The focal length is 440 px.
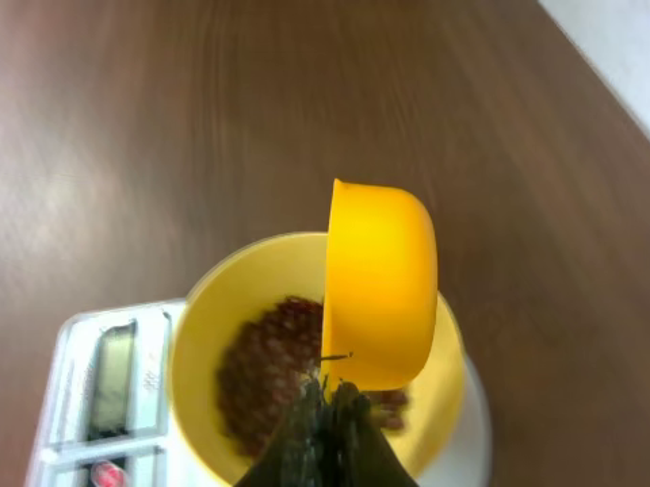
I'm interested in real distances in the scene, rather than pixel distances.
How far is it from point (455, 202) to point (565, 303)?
0.361 feet

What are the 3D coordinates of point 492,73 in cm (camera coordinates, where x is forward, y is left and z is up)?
(47.0, -18.1, 18.4)

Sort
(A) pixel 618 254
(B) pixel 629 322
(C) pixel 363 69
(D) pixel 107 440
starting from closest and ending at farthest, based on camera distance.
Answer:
1. (D) pixel 107 440
2. (B) pixel 629 322
3. (A) pixel 618 254
4. (C) pixel 363 69

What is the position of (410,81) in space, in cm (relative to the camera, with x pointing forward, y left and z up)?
(44.9, -8.9, 16.6)

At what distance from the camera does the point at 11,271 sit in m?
0.29

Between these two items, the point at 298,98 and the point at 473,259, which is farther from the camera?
the point at 298,98

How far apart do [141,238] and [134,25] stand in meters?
0.30

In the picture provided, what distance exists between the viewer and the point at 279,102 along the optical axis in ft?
1.36

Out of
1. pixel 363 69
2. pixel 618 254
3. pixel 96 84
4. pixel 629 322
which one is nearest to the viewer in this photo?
pixel 629 322

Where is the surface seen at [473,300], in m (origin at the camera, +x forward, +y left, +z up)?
(0.298, -0.101, -0.039)

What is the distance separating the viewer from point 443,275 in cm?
31.0

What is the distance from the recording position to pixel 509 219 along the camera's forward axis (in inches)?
13.59

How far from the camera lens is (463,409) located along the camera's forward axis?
21.3 centimetres

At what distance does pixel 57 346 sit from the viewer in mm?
263

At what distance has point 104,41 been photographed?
1.511 feet

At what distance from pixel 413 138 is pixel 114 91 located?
0.28 metres

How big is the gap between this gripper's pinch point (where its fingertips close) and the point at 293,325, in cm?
13.3

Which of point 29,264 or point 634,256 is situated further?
point 634,256

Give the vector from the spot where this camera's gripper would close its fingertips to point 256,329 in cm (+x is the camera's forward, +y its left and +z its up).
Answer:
(12.7, 3.6, -0.8)

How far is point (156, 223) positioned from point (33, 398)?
132 mm

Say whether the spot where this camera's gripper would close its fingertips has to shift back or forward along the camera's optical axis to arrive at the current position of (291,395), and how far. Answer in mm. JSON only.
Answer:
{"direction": "forward", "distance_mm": 112}

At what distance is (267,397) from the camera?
0.20 m

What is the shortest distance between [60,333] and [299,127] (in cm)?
24.6

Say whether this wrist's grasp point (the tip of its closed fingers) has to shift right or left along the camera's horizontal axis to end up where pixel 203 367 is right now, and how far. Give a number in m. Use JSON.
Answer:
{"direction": "left", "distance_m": 0.055}

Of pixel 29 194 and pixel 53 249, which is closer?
pixel 53 249

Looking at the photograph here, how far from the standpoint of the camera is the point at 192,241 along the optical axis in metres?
0.31
